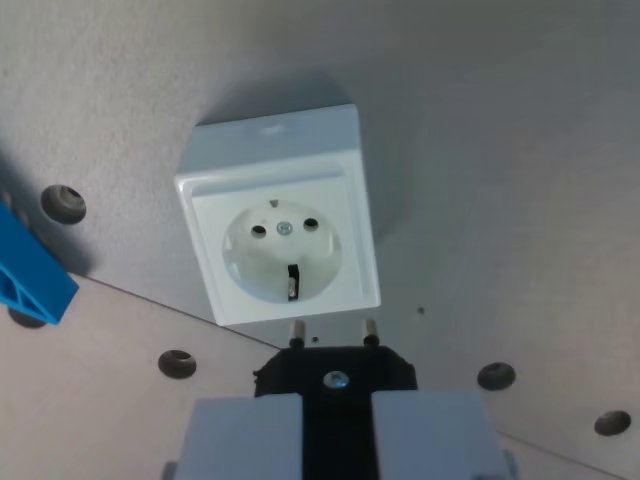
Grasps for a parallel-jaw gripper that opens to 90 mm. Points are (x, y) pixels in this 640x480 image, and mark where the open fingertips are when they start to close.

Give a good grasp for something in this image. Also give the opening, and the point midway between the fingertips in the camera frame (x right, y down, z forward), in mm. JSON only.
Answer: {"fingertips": [[178, 224], [398, 191]], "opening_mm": 82, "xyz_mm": [-14, -15, 227]}

